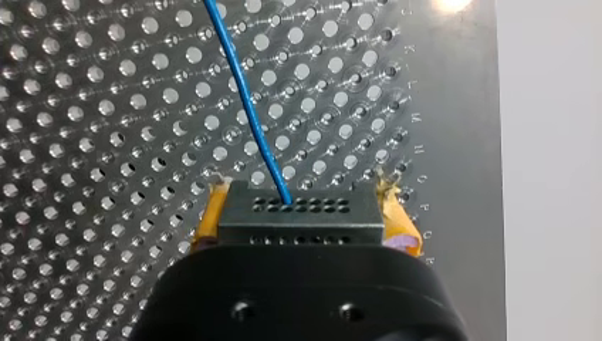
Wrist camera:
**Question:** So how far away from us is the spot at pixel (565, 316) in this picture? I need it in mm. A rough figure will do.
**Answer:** 357 millimetres.

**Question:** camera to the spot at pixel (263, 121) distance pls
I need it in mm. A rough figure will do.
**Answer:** 264 millimetres.

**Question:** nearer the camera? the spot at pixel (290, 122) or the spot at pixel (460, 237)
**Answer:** The spot at pixel (290, 122).

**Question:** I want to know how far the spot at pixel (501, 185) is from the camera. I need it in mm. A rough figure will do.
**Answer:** 305 millimetres.

